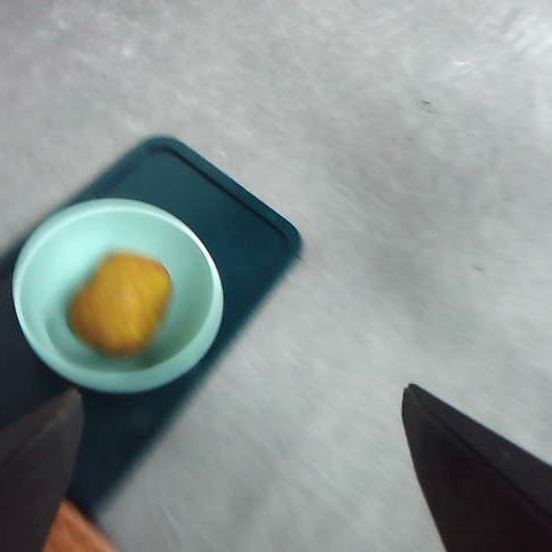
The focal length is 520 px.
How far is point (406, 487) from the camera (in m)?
0.36
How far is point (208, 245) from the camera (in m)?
0.41
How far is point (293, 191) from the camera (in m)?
0.46
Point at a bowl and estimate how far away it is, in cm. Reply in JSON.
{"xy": [63, 252], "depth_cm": 34.9}
